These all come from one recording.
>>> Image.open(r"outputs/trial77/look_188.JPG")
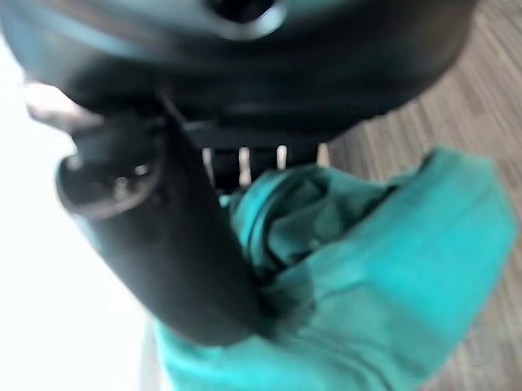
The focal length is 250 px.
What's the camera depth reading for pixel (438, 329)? 106 millimetres
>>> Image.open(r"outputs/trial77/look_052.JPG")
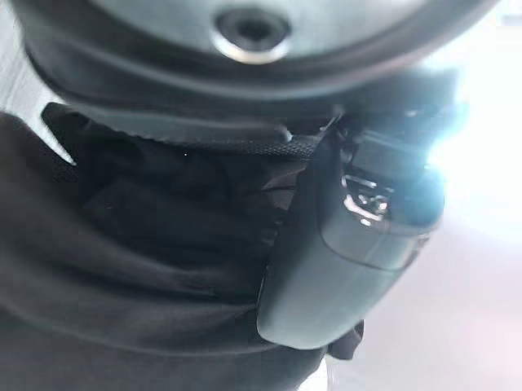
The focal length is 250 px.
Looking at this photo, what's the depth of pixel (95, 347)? 90 millimetres
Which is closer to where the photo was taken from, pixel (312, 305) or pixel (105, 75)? pixel (105, 75)
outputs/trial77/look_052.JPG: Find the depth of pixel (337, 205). 61 millimetres
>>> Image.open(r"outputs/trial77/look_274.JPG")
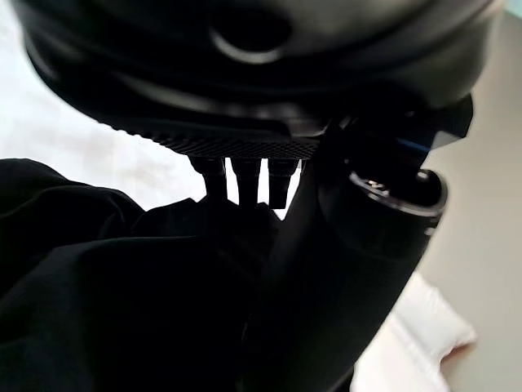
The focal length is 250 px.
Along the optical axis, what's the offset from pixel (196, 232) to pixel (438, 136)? -74 millimetres
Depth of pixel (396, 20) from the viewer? 41 millimetres
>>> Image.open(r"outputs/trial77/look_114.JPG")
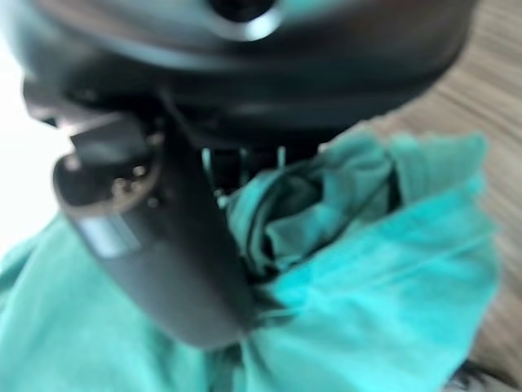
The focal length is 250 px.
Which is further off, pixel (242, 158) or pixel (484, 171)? pixel (484, 171)
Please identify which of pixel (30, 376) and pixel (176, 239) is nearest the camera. pixel (176, 239)
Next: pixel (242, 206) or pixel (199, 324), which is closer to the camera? pixel (199, 324)
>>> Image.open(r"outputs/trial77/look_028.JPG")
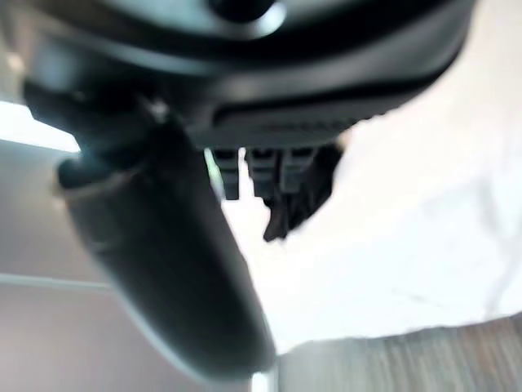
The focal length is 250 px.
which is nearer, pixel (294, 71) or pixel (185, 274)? pixel (294, 71)
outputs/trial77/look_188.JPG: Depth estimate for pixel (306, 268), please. 106 millimetres
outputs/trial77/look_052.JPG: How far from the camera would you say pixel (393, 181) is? 64 millimetres
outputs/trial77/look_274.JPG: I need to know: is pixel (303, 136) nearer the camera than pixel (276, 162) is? yes
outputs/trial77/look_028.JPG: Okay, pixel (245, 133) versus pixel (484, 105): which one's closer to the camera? pixel (245, 133)
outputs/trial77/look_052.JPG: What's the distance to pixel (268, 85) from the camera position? 50 millimetres
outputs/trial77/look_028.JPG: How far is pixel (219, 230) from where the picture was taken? 84 millimetres
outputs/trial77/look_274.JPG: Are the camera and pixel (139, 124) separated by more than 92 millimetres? no
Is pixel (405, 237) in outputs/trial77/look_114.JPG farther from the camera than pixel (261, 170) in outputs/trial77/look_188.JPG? no
